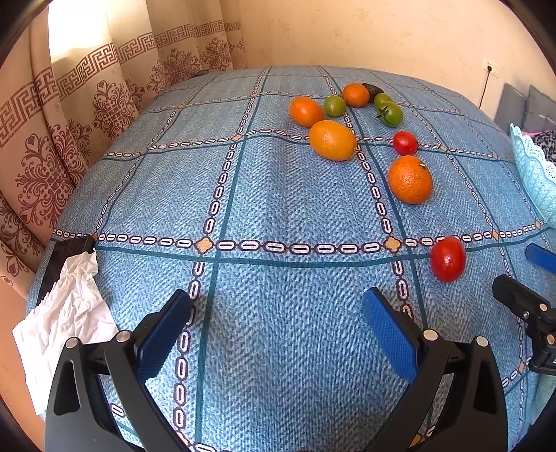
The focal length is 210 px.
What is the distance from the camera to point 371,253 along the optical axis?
12.8cm

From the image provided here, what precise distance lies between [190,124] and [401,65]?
3.981ft

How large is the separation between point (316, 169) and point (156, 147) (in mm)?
192

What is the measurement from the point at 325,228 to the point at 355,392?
0.340 ft

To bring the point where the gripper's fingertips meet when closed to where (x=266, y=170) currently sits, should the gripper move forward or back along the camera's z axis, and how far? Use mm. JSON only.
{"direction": "forward", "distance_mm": 41}

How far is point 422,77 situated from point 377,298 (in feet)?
4.496

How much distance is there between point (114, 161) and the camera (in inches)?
8.50

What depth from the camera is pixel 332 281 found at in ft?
0.392

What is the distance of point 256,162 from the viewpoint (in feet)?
0.584

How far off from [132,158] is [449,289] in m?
0.347

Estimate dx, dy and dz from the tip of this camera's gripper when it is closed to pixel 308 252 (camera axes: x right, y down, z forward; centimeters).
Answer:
(2.1, -2.0, 0.1)

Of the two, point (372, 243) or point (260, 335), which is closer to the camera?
point (260, 335)

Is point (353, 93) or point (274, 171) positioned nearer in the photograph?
point (274, 171)

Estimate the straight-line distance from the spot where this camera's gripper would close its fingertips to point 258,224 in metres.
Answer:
0.042

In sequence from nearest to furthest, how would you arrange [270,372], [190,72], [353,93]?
[270,372]
[353,93]
[190,72]

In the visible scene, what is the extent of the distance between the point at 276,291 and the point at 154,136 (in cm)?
26.8

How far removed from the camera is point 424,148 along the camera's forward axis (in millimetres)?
192

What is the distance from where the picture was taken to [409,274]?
4.52 inches

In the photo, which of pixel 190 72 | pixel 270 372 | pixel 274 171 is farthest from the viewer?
pixel 190 72

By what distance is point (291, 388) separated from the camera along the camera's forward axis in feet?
0.283

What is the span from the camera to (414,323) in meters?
0.070

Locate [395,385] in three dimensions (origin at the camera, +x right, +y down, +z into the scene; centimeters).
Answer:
(6.4, 8.3, 7.8)

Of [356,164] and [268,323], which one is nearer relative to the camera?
[268,323]

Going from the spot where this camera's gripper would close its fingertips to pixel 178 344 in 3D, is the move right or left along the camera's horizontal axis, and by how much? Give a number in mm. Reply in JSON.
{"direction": "left", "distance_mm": 55}

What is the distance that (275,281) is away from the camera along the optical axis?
4.78 inches

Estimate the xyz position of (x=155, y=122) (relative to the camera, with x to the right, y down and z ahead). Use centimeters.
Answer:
(-19.2, -17.1, 27.0)

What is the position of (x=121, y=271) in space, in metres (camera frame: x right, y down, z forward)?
(-0.117, 0.032, 0.129)
